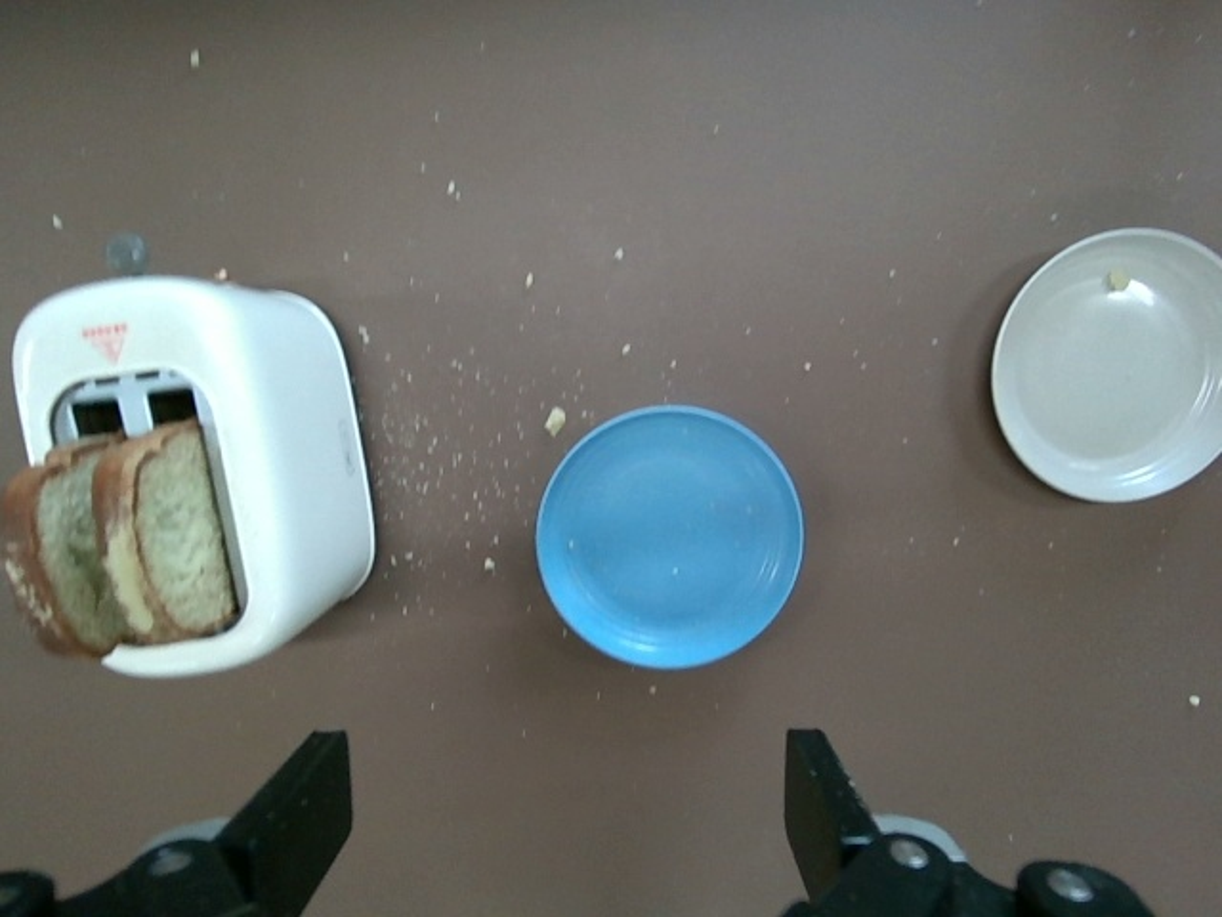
<question>If you measured from the camera, would the beige plate at (1116,363) or the white toaster at (289,447) be closer?</question>
<answer>Pretty sure it's the white toaster.</answer>
<question>In the real world, how wide is the blue plate at (669,533) in cm?</question>
<answer>20.1 centimeters or so.</answer>
<question>How far from the camera would you say the blue plate at (669,533) is in cm?</question>
<answer>Close to 56.7 centimeters.</answer>
